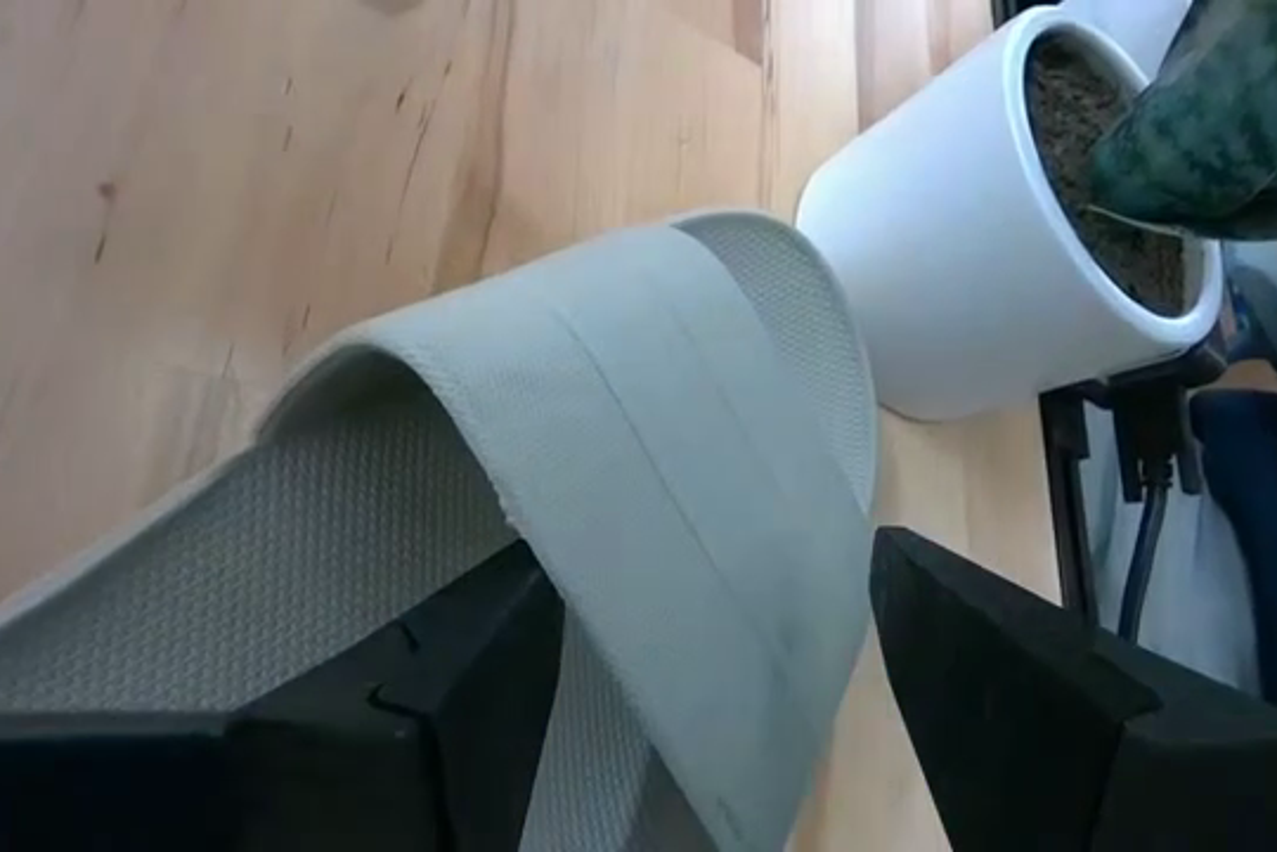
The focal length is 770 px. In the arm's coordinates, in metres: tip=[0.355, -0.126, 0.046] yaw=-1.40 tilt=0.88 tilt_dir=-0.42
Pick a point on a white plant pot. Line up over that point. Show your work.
White plant pot: pixel (980, 226)
Spot straight below the gripper: (706, 574)
Error right in the image ≈ 0.077 m
Error up in the image ≈ 0.087 m
Image right, in the arm's axes = (cos(yaw), sin(yaw)) = (cos(-1.40), sin(-1.40)) = (0.170, -0.985)
Image up, in the arm's axes = (-sin(yaw), cos(yaw)) = (0.985, 0.170)
Move = error right × image right + error up × image up = 0.077 × (0.170, -0.985) + 0.087 × (0.985, 0.170) = (0.099, -0.061) m
Target = tip + move = (0.355, -0.126) + (0.099, -0.061) = (0.454, -0.187) m
Length of the move = √(0.099² + (-0.061)²) = 0.116 m
Already lined up (within 0.02 m)? 0.116 ≥ 0.02, so no
